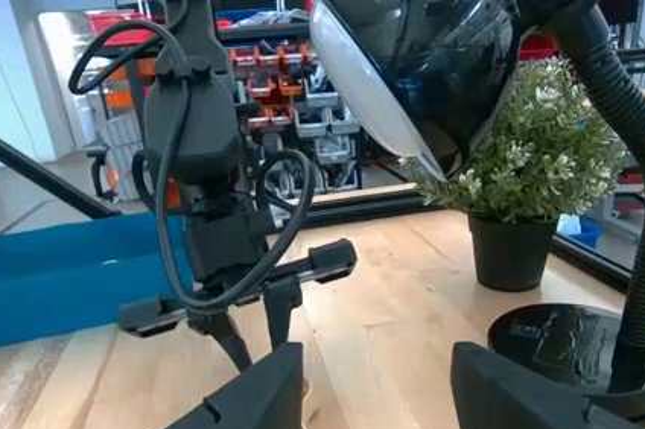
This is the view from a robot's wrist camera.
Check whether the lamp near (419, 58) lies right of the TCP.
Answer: yep
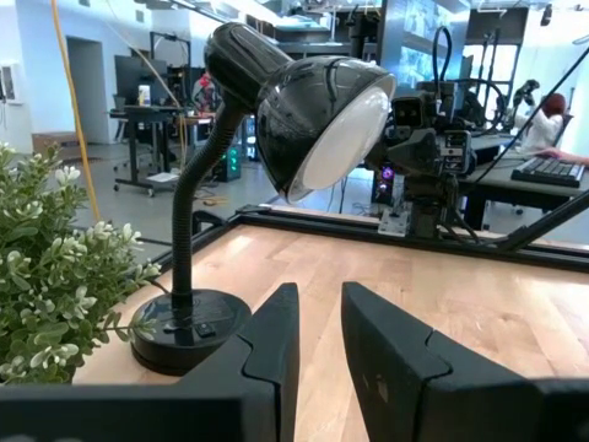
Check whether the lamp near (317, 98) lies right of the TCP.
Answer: yep
